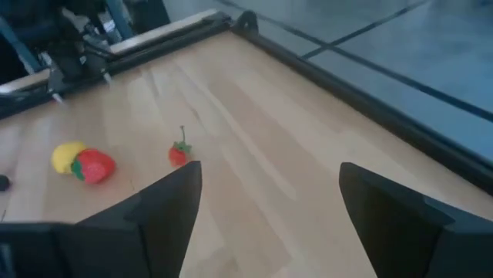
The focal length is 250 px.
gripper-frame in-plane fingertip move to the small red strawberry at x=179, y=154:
Left 0.101 m, down 0.082 m.
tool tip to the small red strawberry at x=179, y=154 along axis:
0.212 m.
